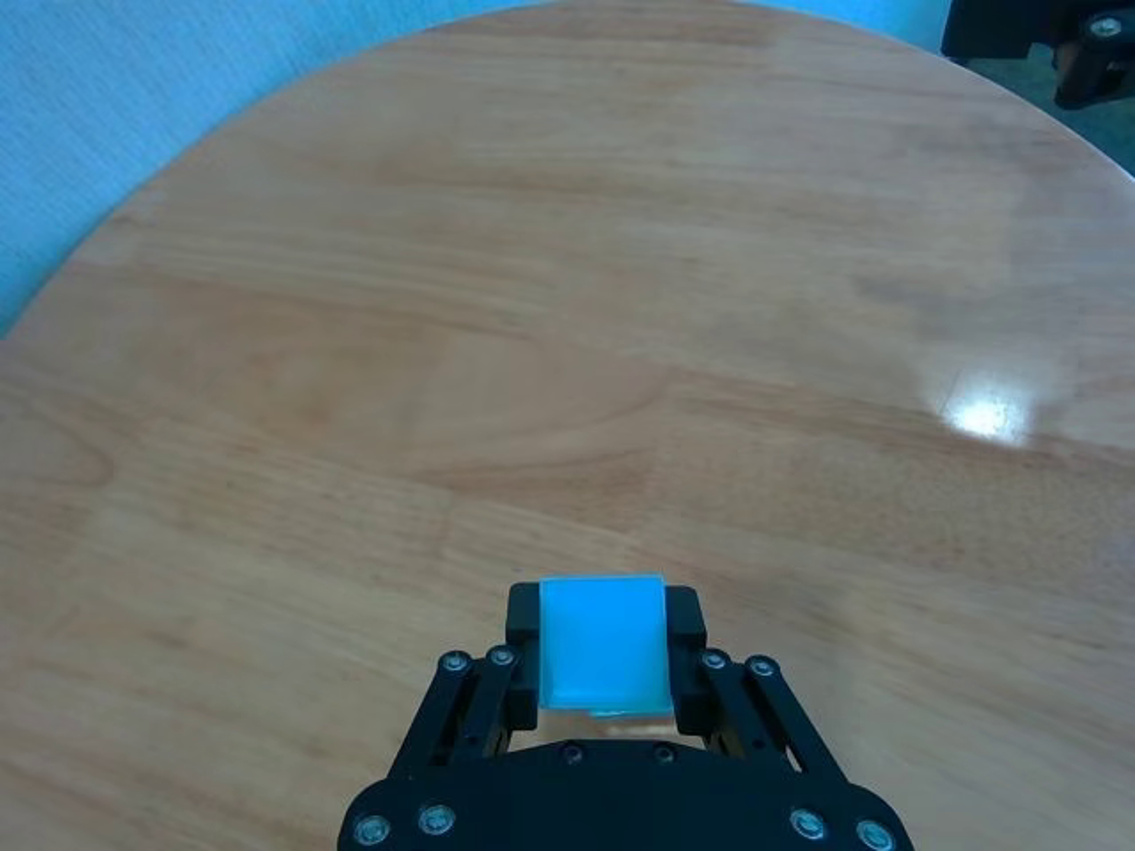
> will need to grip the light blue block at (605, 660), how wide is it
2.8 cm
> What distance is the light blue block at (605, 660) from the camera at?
15.7 cm
